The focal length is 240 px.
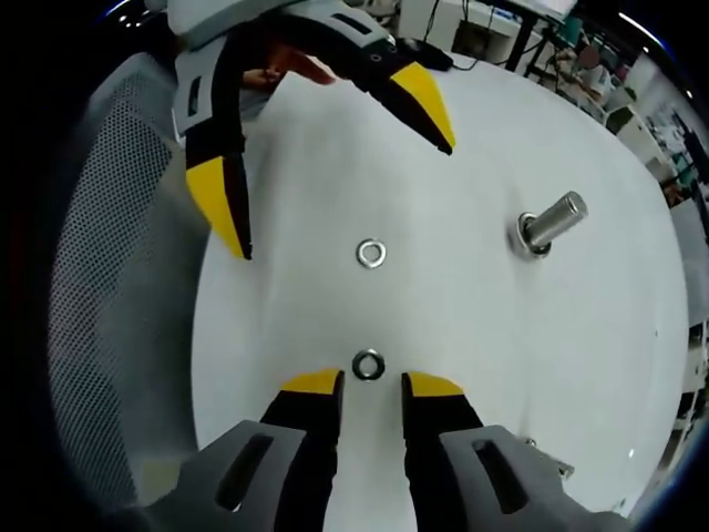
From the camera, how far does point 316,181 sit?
0.165m

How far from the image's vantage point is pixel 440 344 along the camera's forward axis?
13.4 centimetres

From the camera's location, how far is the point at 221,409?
120 mm

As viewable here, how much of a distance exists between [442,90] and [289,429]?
325mm

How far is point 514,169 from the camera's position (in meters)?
0.174

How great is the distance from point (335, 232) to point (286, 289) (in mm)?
49

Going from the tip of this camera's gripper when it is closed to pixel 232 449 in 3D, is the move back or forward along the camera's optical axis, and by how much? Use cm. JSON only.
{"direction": "back", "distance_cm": 8.0}

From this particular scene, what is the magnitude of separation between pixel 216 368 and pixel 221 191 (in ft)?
0.382

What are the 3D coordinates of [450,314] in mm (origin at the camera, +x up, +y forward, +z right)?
(-27, 139, 55)

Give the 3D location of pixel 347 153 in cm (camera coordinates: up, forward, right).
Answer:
(9.5, 17.2, -1.3)

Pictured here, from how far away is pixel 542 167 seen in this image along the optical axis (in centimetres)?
17.8

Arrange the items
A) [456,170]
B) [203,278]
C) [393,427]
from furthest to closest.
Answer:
[456,170] > [203,278] > [393,427]

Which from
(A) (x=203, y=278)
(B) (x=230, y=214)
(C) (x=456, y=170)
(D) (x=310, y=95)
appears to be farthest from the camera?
(D) (x=310, y=95)

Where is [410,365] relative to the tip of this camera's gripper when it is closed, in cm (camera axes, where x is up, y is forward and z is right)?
(0.6, 0.5, 2.4)

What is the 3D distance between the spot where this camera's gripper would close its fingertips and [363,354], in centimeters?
1.5

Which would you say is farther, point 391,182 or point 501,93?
point 501,93

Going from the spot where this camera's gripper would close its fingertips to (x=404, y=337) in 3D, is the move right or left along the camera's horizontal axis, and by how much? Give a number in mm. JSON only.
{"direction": "right", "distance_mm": 21}

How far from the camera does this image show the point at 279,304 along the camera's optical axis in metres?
0.140

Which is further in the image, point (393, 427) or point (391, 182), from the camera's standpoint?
point (391, 182)

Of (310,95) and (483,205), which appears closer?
(483,205)

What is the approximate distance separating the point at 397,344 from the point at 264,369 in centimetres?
8.4

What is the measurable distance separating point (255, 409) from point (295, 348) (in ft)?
0.173

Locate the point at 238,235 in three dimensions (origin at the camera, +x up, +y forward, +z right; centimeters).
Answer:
(1.6, 9.4, -5.6)

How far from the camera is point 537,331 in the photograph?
0.134 meters

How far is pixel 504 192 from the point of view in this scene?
0.165 meters

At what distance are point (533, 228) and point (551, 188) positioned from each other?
9.9 centimetres

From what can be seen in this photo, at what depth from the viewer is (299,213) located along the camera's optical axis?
15.7 centimetres
